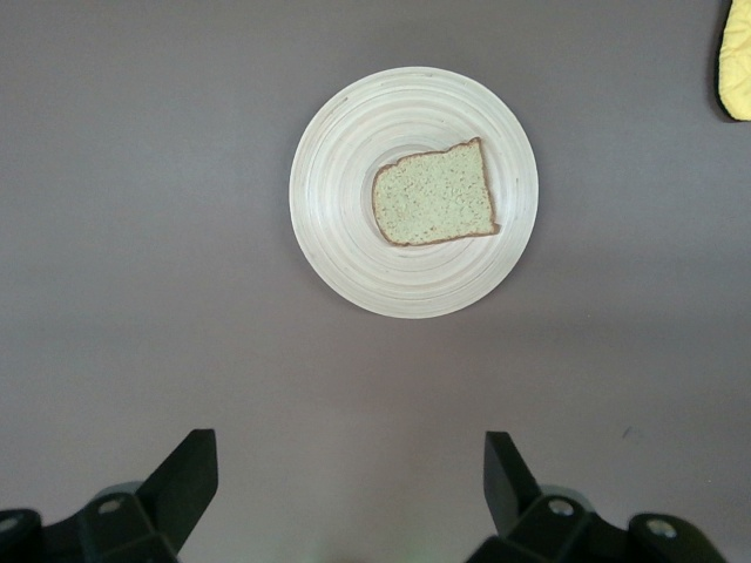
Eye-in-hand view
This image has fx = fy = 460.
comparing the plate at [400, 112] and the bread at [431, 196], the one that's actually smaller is the bread.
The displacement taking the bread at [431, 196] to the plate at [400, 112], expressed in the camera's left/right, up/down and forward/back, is 0.04 m to the left, 0.10 m up and 0.01 m back.
